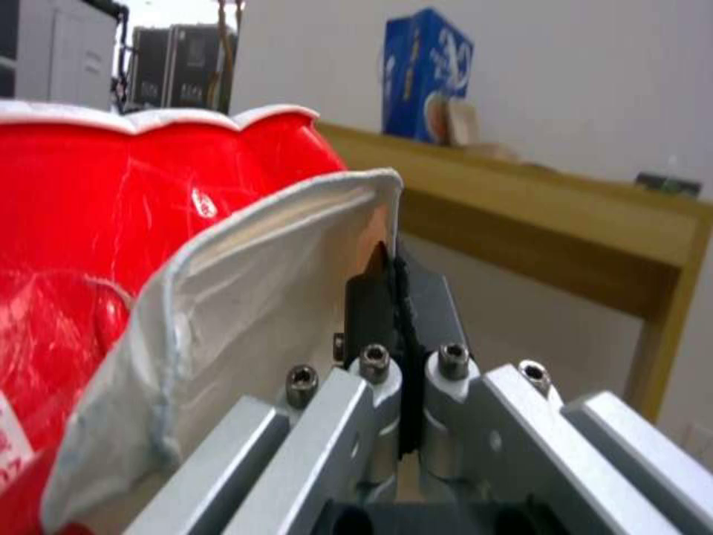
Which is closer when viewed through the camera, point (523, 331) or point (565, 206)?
point (565, 206)

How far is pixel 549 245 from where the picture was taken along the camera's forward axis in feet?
4.067

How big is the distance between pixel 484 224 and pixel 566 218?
0.491 metres

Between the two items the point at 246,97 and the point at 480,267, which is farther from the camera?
the point at 246,97

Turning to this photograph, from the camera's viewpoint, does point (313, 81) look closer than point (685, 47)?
No

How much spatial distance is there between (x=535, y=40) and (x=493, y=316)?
2.564 feet

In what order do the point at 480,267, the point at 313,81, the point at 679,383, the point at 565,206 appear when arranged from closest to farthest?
the point at 565,206 → the point at 679,383 → the point at 480,267 → the point at 313,81

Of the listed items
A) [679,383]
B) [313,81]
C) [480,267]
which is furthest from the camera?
[313,81]

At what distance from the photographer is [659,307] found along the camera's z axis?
0.880 metres

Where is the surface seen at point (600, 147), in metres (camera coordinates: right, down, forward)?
(0.816, -0.301, 1.206)

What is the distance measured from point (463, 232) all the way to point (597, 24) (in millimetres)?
668

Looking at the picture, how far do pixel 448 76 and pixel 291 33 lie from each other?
116.6cm

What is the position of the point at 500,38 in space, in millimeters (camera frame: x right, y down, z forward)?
(541, -647, 1357)

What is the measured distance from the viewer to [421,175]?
1.092 m

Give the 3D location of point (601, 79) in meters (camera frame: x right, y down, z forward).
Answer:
(0.813, -0.470, 1.197)

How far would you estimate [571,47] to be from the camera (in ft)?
4.067

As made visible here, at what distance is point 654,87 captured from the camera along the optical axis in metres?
1.124

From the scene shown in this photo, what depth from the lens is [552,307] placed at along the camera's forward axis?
1.332 m

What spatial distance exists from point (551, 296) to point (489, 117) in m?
0.559

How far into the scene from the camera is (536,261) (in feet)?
4.174

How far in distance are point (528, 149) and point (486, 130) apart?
0.163 meters

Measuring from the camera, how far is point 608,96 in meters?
1.188

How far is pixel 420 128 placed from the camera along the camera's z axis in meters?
1.101
